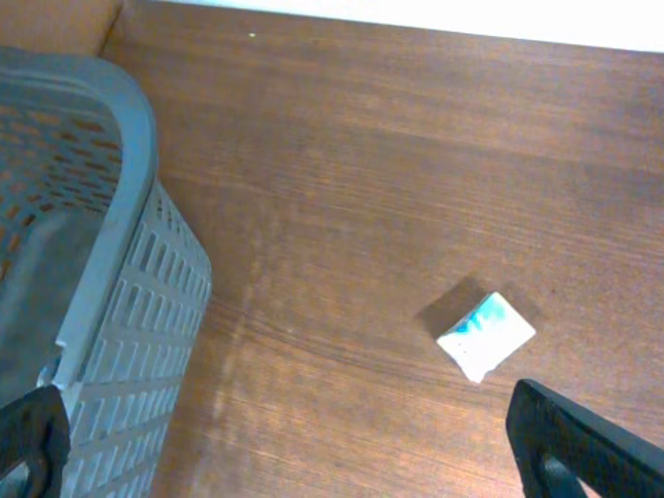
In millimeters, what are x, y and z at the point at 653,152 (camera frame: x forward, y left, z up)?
(510, -342, 103)

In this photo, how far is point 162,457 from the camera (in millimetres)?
448

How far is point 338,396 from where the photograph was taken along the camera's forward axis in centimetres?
45.6

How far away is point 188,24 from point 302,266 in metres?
0.382

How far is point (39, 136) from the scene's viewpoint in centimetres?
33.2

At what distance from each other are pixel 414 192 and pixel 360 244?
0.277ft

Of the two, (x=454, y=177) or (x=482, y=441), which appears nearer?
(x=482, y=441)

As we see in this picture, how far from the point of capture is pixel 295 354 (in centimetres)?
47.0

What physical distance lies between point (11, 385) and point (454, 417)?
0.470 m

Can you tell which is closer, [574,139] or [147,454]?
[147,454]

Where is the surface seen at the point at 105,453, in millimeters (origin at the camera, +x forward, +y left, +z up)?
(293, 155, -140)

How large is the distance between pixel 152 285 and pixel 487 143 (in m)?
0.401

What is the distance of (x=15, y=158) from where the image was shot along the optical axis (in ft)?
1.288

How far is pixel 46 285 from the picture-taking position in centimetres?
49.1

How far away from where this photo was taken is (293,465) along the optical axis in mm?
440

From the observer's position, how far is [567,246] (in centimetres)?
48.6

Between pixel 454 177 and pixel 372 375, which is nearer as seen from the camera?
pixel 372 375
